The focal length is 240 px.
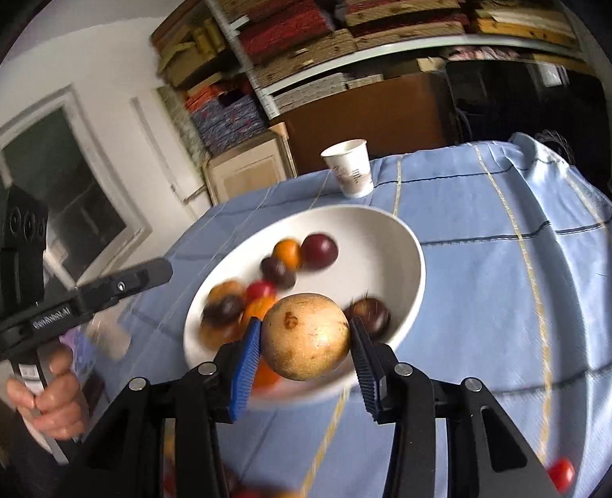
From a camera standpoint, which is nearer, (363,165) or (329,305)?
(329,305)

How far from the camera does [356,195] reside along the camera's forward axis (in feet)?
1.268

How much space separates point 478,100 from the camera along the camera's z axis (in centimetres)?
68.0

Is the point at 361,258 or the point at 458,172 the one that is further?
the point at 458,172

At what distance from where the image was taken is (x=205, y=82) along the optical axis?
1.257 meters

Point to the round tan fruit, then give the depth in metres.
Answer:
(305, 335), 0.100 metres

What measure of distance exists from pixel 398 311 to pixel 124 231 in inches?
59.77

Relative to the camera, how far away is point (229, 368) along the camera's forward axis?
7.8cm

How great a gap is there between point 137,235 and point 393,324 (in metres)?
1.500

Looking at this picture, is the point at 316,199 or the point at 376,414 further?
the point at 316,199

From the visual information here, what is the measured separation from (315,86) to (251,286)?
1189 millimetres

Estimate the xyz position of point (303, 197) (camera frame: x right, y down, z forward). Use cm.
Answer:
(-0.5, -10.1, 47.4)

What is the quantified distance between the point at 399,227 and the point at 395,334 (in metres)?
0.121

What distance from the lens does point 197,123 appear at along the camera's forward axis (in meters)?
1.421

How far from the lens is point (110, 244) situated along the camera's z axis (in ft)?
3.528

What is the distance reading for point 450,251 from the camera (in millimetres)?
221

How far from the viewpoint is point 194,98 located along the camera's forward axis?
1.316m

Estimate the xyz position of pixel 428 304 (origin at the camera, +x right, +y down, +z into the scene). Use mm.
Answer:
(106, 47, 187)
